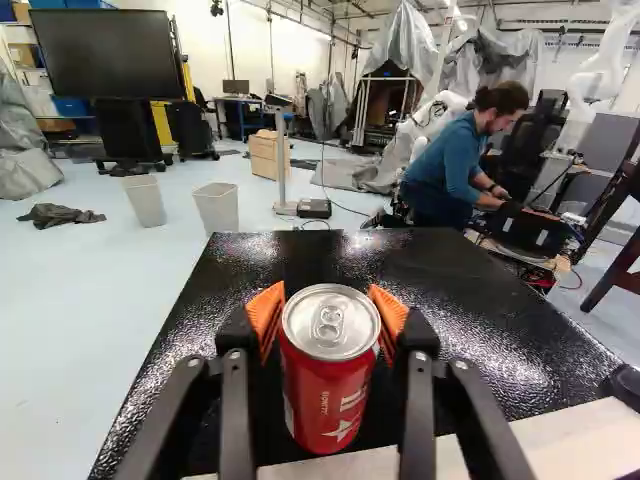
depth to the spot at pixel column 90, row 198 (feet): 8.2
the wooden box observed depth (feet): 11.1
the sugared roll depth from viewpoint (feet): Not in view
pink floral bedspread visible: N
